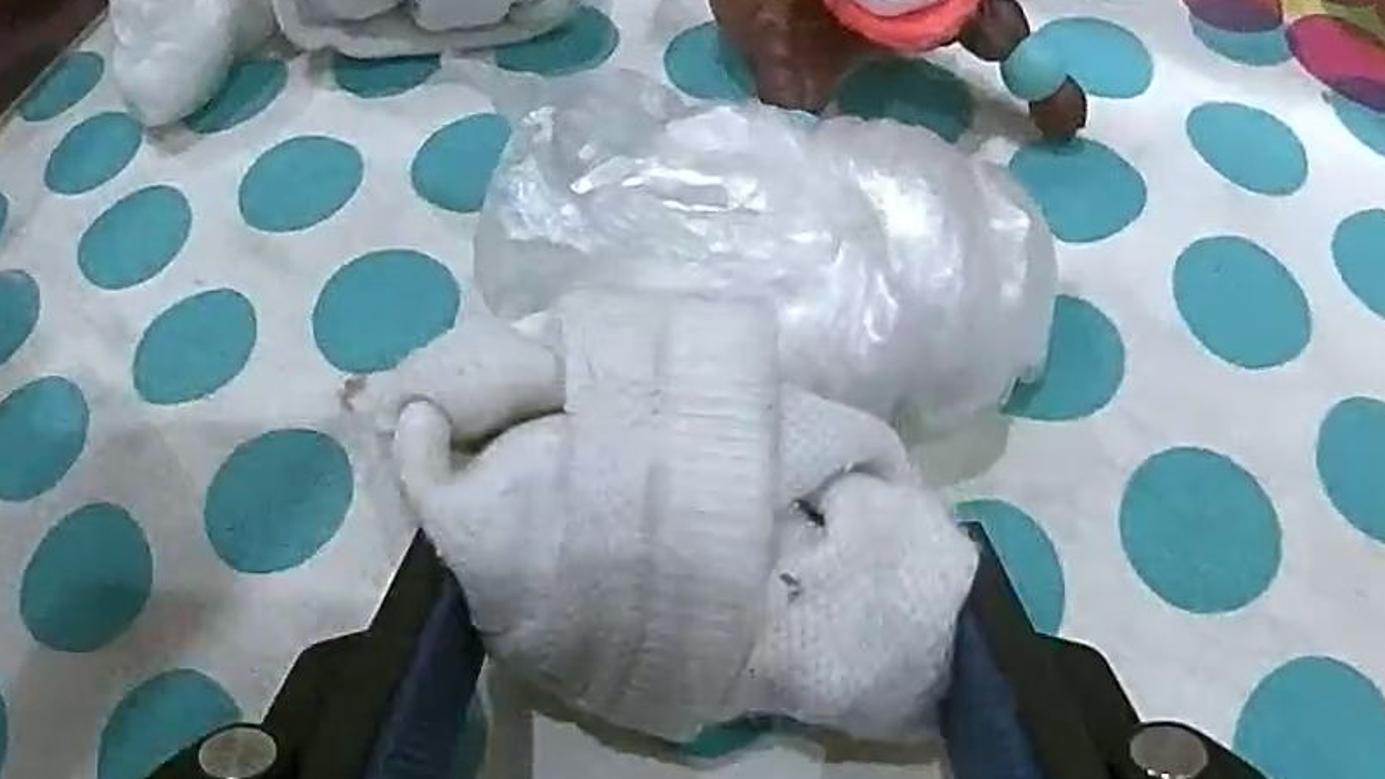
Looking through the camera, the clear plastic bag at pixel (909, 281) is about 118 mm away.
